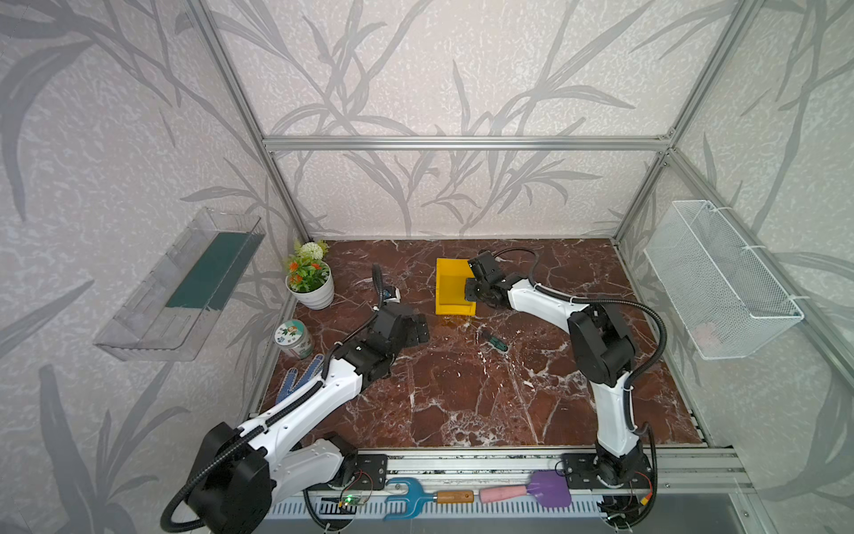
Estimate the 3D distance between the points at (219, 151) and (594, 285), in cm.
115.4
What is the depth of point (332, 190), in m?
1.109
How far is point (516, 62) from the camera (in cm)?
82.4
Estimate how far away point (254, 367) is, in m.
0.957
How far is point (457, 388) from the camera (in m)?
0.885
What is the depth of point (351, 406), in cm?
85.0
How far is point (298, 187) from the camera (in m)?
1.100
